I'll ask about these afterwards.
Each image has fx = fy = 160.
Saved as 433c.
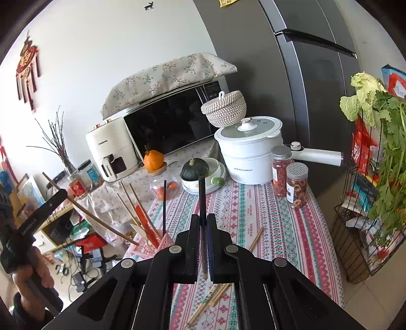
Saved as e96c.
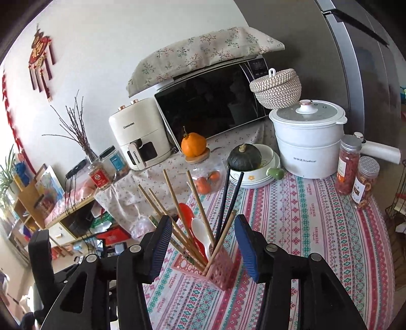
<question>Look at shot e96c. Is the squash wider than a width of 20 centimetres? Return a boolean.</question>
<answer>false</answer>
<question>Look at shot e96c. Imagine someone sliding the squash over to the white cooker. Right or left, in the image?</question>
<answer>right</answer>
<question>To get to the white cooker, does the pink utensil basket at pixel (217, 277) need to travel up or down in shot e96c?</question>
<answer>up</answer>
